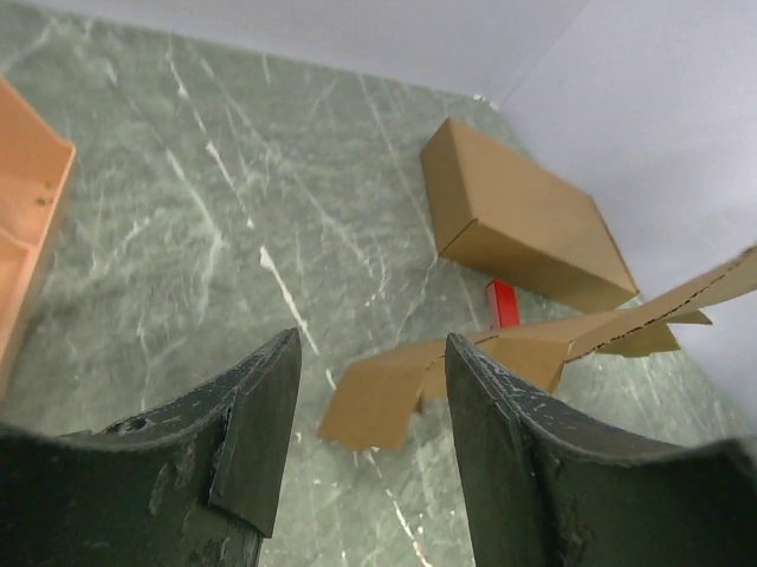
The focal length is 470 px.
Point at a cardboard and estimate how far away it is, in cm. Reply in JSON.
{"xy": [511, 221], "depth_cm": 48.7}
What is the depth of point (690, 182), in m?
0.69
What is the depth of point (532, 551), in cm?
7.6
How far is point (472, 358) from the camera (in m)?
0.12
